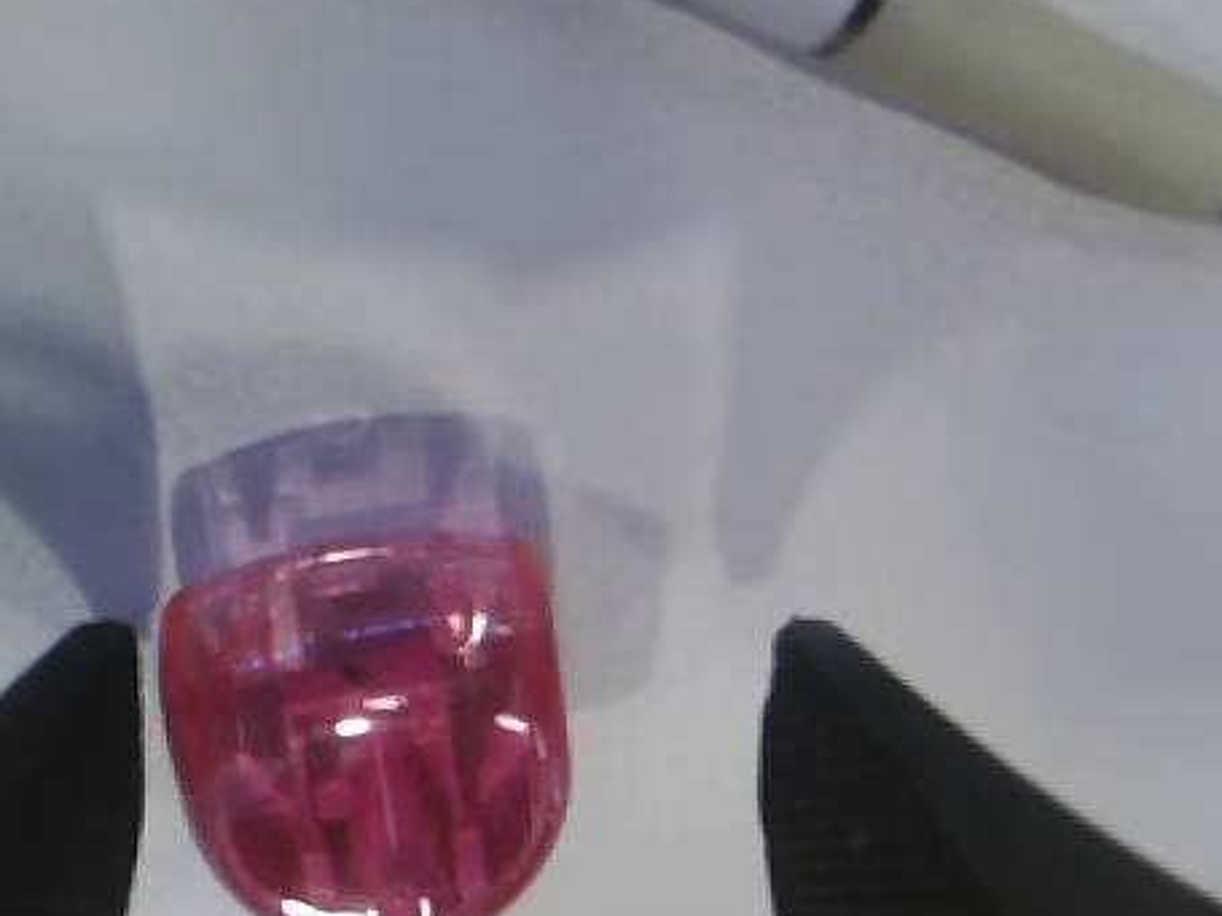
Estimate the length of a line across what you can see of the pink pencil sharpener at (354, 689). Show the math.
True size ≈ 3.6 cm
Opposite edges: (164, 711), (556, 667)
Size in pixels = √((556 − 164)² + (711 − 667)²) = 394 px
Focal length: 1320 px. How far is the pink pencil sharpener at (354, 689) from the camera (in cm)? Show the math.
Distance = focal length × true size / size in pixels = 1320 × 3.6 / 394 = 12.1 cm
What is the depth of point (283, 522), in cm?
12.9
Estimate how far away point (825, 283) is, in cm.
12.3
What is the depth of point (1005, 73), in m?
0.108
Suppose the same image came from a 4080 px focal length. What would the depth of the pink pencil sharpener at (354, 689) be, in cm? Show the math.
Distance = focal length × true size / size in pixels = 4080 × 3.6 / 394 = 37.3 cm
